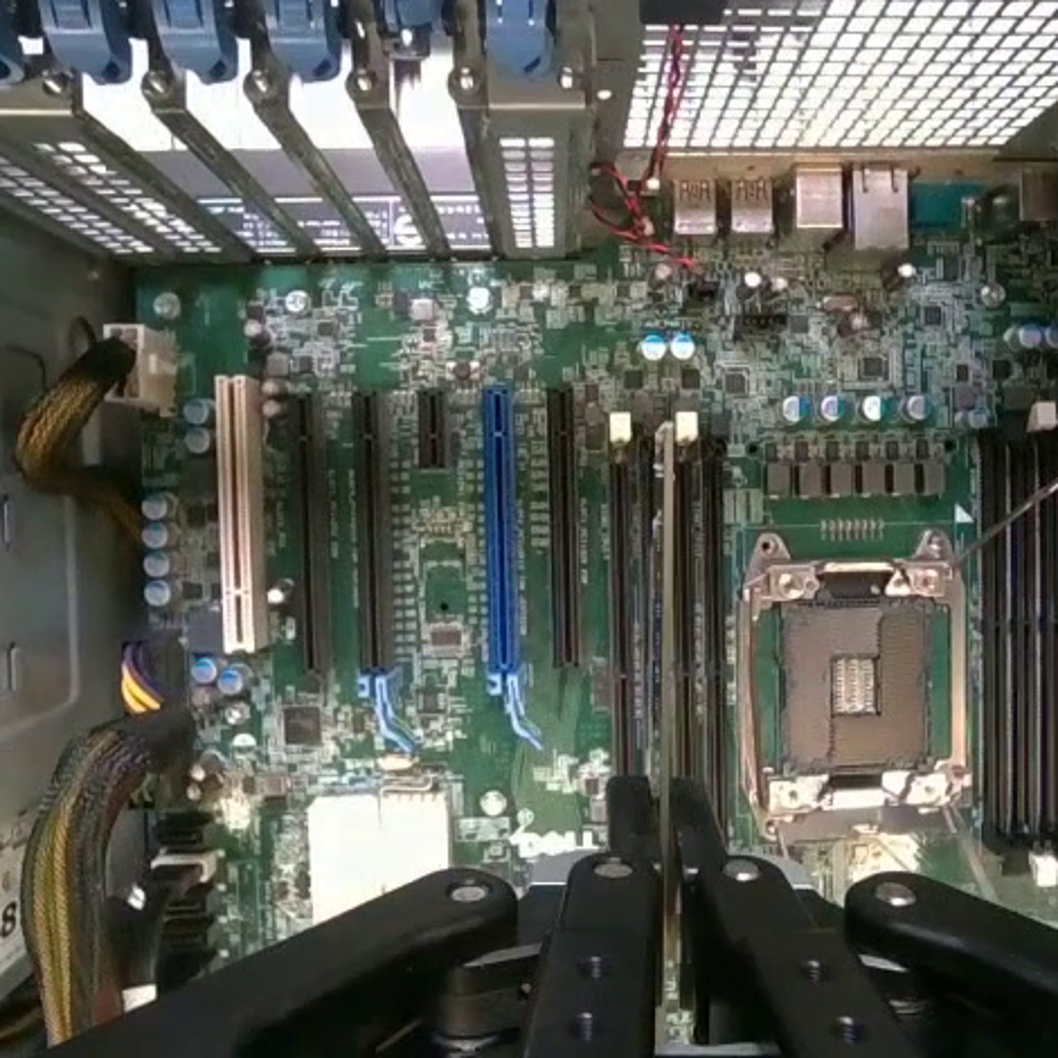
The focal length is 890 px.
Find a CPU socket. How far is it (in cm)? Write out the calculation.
Pixel: (856, 683)
Endpoints: (850, 560), (855, 810)
Apparent size = √((855 − 850)² + (810 − 560)²) = 250 px
Real size ≈ 8.3 cm
Depth = focal length × real size ÷ apparent size = 890 × 8.3 ÷ 250 = 29.5 cm
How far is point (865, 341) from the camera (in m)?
0.291
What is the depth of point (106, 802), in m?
0.207
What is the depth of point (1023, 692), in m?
0.292
